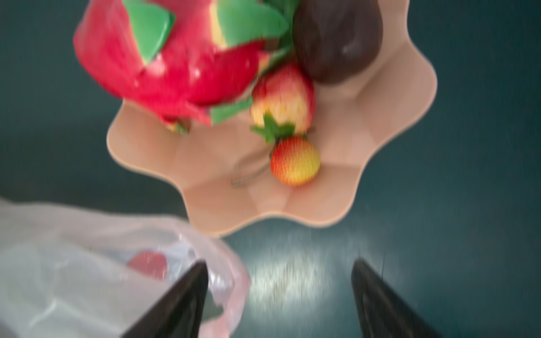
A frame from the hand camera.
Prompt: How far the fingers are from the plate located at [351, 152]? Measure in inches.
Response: 4.0 in

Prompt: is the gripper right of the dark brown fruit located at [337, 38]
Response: no

